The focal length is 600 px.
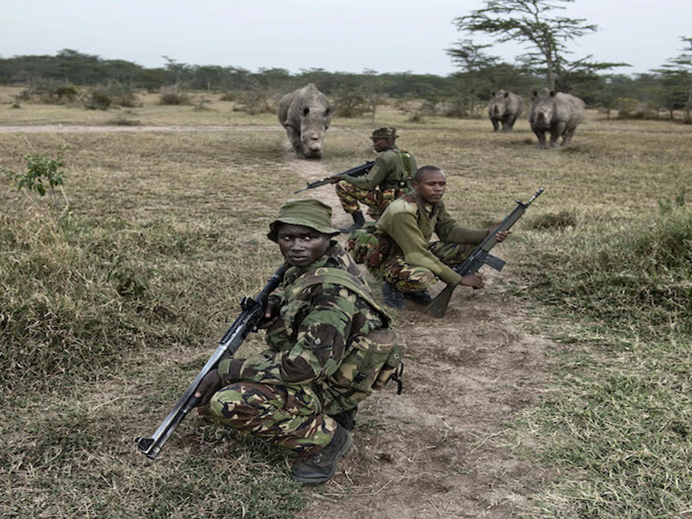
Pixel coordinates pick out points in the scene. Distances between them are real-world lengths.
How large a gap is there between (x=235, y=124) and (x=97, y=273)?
54.1 feet

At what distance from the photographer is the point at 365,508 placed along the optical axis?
8.05 ft

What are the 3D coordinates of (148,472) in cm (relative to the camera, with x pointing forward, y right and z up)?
(256, -84, -90)

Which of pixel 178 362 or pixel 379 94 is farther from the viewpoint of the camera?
pixel 379 94

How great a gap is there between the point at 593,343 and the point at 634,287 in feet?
2.71

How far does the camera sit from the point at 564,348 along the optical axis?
3.89 metres

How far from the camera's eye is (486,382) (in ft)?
11.5

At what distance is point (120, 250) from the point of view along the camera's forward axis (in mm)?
5000

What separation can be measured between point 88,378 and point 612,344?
3.17m

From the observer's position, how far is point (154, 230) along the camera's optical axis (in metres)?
5.72

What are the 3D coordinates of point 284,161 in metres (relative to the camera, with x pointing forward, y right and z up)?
(12.15, -1.23, 1.97)

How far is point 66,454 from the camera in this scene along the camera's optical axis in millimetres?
2661

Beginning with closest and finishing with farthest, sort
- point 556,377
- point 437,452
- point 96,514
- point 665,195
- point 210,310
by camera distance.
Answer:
point 96,514 < point 437,452 < point 556,377 < point 210,310 < point 665,195

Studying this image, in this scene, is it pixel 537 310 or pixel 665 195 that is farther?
pixel 665 195

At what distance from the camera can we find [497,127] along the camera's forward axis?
20.8 meters

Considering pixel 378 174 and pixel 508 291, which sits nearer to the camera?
pixel 508 291

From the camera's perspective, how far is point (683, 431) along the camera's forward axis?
2.84 meters

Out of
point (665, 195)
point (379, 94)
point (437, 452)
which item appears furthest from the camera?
point (379, 94)

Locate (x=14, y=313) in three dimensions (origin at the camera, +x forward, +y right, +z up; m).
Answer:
(3.47, -1.91, -0.31)

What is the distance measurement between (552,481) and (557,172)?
959 centimetres

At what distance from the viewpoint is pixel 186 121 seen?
20202 millimetres

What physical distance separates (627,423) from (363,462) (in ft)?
4.22

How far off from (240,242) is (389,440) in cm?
354
